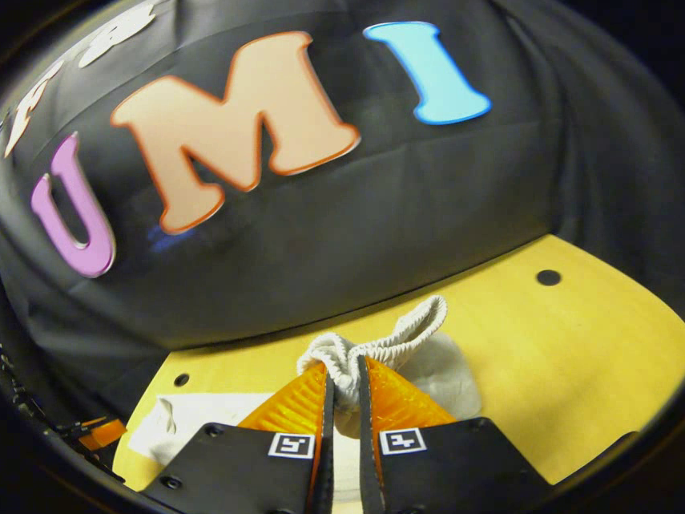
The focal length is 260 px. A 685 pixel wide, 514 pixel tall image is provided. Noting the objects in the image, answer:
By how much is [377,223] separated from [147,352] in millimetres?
656

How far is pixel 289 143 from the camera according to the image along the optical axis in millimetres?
315

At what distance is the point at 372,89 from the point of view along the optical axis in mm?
301

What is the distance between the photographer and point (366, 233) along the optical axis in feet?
1.341

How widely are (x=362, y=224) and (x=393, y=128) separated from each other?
0.177 m

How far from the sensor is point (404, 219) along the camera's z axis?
41.1 cm

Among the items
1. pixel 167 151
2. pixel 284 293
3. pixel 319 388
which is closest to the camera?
pixel 319 388

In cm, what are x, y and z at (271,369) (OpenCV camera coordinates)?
(-13.9, 24.9, 44.3)

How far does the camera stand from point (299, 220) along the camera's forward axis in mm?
373

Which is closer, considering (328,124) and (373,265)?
(328,124)

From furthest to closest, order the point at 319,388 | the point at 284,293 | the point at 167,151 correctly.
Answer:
the point at 284,293
the point at 167,151
the point at 319,388

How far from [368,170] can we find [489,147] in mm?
244

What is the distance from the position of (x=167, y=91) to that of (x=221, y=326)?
48.3 cm

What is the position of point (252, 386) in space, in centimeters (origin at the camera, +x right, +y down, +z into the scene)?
(-16.6, 27.3, 39.8)

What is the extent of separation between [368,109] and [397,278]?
34.1cm

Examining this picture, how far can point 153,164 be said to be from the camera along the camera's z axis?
0.278m

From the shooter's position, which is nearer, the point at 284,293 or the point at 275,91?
the point at 275,91

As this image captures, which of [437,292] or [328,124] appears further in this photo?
[437,292]

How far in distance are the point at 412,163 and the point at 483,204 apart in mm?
177

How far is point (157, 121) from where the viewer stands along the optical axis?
250 mm

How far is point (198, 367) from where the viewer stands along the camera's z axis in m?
0.477

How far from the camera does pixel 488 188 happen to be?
0.411 metres

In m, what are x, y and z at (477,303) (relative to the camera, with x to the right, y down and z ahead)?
(0.259, 0.102, 0.439)
